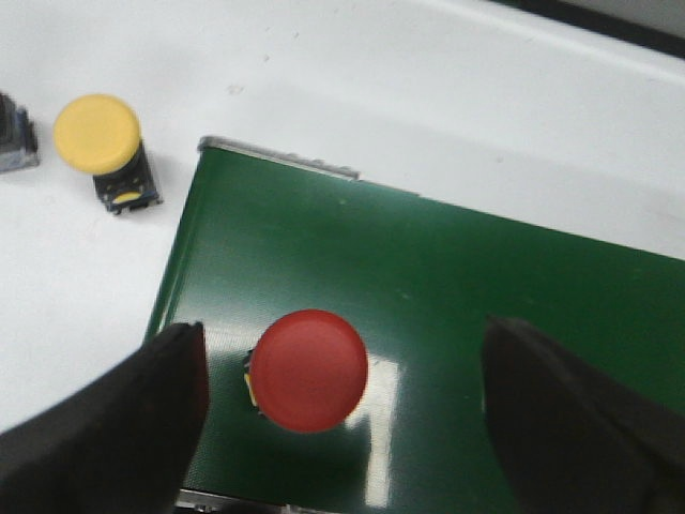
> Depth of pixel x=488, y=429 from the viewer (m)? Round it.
Maybe 0.11 metres.
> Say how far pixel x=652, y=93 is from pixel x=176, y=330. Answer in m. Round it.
It's about 0.40 metres.
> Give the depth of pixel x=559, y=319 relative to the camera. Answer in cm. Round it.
It's roughly 26 centimetres from the lens.
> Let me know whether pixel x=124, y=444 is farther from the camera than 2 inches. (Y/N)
Y.
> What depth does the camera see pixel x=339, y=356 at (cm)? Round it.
About 15 centimetres from the camera.
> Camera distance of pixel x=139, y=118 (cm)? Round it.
Somewhere near 33 centimetres.
